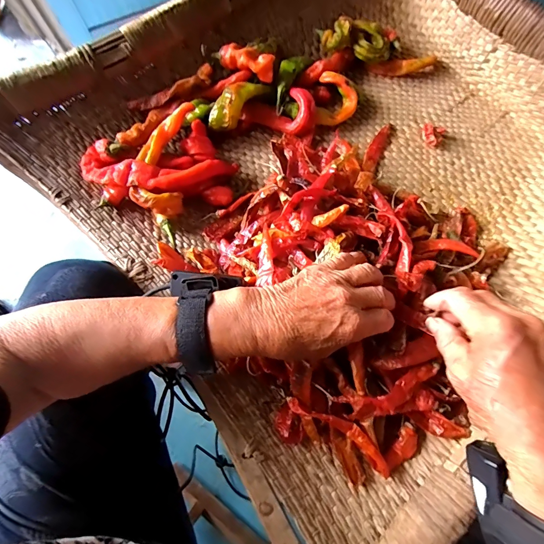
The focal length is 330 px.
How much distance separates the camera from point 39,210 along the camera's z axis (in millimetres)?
820

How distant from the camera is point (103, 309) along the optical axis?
0.26 metres

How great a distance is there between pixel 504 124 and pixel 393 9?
247 millimetres

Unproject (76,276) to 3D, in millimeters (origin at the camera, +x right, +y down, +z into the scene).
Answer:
(-184, 4, 313)

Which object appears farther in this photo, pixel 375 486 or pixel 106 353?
pixel 375 486

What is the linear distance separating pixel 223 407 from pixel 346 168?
317 mm

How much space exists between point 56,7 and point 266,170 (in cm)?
76.5

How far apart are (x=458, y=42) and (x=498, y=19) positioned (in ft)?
0.18

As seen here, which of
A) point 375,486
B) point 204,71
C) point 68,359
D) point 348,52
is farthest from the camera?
point 348,52

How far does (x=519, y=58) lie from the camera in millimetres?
430

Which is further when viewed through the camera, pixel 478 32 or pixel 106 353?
pixel 478 32

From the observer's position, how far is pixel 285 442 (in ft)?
1.08

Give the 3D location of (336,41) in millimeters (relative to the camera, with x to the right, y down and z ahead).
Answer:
(89, -317, 460)

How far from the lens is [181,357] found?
25.7 centimetres

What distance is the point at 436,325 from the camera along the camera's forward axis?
28.3 cm

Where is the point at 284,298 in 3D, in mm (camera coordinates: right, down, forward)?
(10, 21, 269)

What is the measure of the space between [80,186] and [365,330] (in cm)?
36.1

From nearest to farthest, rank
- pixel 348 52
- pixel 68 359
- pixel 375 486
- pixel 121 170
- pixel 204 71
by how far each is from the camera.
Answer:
1. pixel 68 359
2. pixel 375 486
3. pixel 121 170
4. pixel 204 71
5. pixel 348 52

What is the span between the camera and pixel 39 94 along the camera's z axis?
14.65 inches

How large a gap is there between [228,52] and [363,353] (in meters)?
0.39

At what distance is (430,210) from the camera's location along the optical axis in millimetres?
404

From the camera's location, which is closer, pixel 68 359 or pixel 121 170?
pixel 68 359

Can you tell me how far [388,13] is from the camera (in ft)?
1.71
